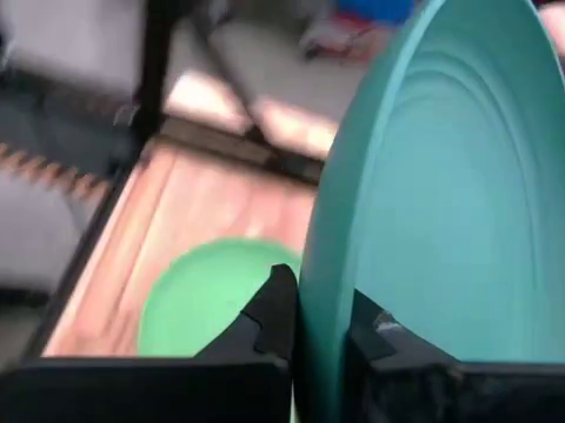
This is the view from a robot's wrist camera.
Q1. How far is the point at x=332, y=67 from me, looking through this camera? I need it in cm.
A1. 248.6 centimetres

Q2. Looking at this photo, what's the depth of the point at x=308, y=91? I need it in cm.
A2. 224.7 centimetres

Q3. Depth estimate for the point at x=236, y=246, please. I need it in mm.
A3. 499 millimetres

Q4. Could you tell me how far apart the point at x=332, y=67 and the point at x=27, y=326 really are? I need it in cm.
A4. 218.1 centimetres

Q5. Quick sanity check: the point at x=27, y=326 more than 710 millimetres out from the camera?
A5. yep

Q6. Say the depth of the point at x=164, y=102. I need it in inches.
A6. 21.4 inches

